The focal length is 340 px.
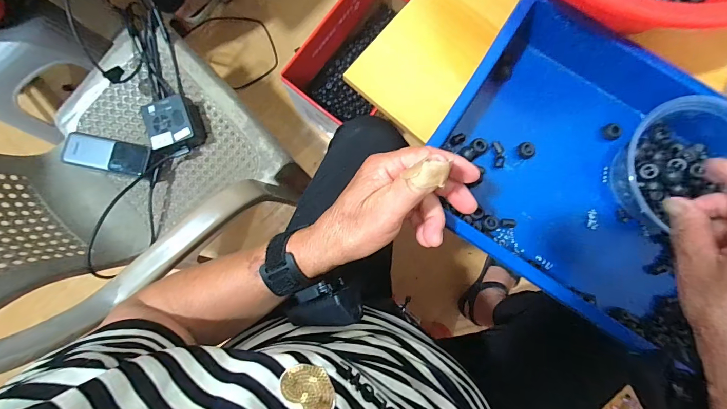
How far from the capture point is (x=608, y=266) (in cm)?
37.3

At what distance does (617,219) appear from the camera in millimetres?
366

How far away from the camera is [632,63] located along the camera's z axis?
1.100ft

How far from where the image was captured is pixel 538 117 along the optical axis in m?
0.399

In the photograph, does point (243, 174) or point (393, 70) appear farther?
point (243, 174)

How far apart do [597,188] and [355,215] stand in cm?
30.4

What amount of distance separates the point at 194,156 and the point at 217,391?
0.496 metres

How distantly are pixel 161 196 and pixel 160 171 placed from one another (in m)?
0.042

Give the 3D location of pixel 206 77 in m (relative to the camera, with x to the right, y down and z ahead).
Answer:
(-0.276, -0.223, 0.588)

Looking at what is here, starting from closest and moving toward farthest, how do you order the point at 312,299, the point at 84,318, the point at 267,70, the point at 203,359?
the point at 203,359 < the point at 312,299 < the point at 84,318 < the point at 267,70

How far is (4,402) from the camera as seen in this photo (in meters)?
0.151

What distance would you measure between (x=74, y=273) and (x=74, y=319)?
14.1cm

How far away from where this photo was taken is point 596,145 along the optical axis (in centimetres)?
38.5

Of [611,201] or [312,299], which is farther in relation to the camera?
[611,201]

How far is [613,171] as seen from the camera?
14.29 inches

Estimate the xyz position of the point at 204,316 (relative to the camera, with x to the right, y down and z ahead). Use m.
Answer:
(-0.137, 0.096, 0.288)

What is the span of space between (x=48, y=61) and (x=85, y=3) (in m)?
0.296

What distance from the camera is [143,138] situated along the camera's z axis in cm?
58.8

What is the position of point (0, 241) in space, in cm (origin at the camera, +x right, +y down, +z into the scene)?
(-46.7, 4.8, 43.1)

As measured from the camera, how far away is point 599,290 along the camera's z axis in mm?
373

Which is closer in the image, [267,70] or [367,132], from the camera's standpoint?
[367,132]

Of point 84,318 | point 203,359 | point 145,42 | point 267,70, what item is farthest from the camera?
point 267,70

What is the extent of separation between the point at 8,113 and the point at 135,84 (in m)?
0.364
